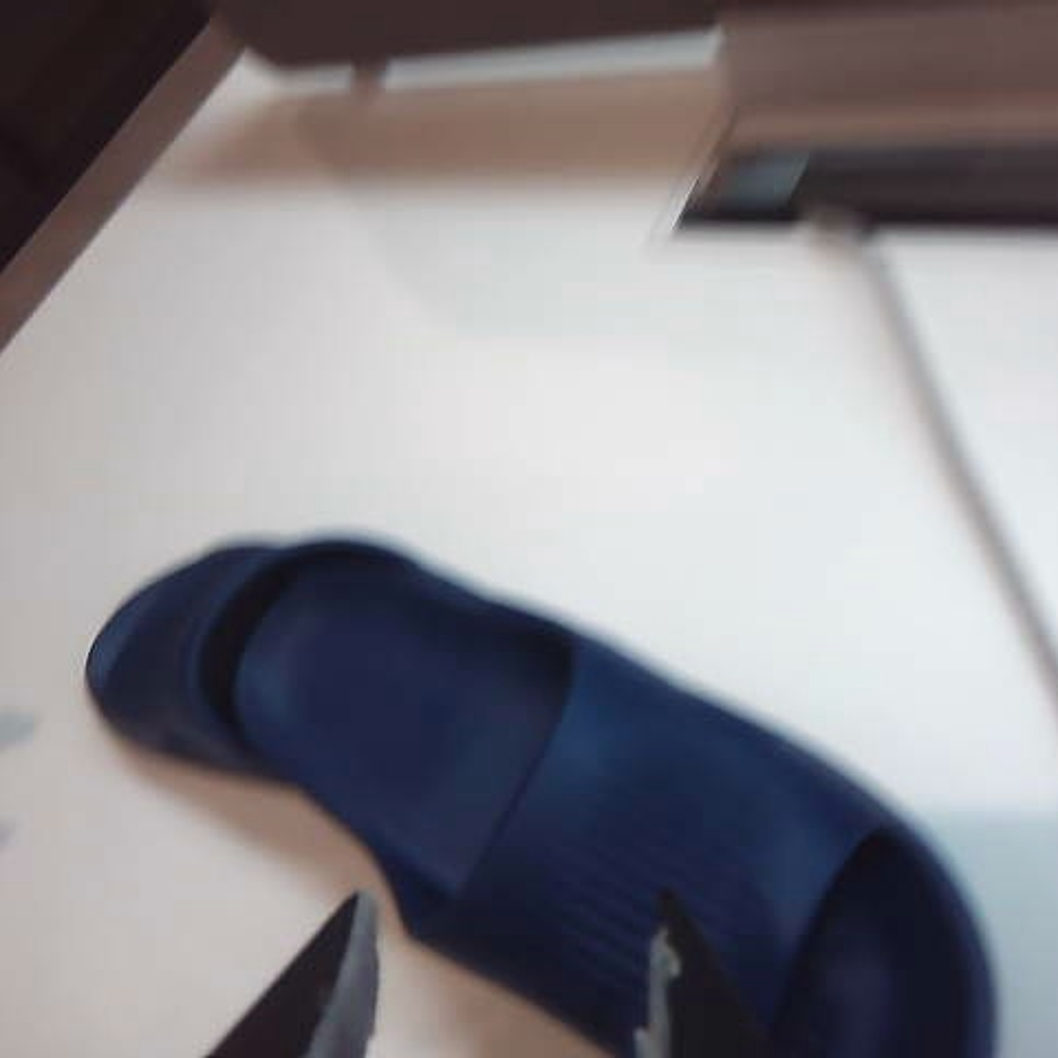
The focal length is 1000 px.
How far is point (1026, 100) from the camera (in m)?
0.480
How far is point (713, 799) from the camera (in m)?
0.277
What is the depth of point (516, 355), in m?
0.527
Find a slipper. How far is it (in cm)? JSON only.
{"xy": [532, 783], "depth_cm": 27.1}
